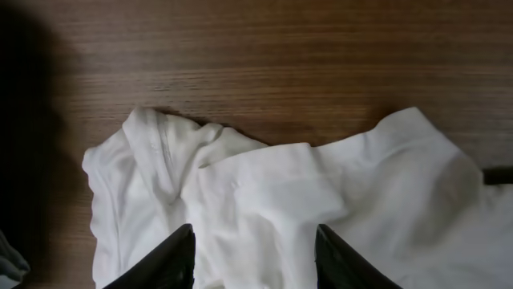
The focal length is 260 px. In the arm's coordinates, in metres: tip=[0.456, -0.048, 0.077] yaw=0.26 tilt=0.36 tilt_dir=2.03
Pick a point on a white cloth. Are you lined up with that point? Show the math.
White cloth: at (387, 184)
Where the gripper would land: (264, 182)
Offset right in the picture ≈ 0.084 m
Offset up in the picture ≈ 0.000 m
Picture right, in the arm's axes = (cos(yaw), sin(yaw)) = (cos(0.26), sin(0.26)) = (0.966, 0.257)
Picture up, in the arm's axes = (-sin(yaw), cos(yaw)) = (-0.257, 0.966)
Move = offset right × picture right + offset up × picture up = 0.084 × (0.966, 0.257) + 0.000 × (-0.257, 0.966) = (0.081, 0.022) m
Target = tip + move = (0.456, -0.048) + (0.081, 0.022) = (0.537, -0.026) m
Length of the move = √(0.081² + 0.022²) = 0.084 m
Lined up (within 0.02 m)? 0.084 ≥ 0.02, so no
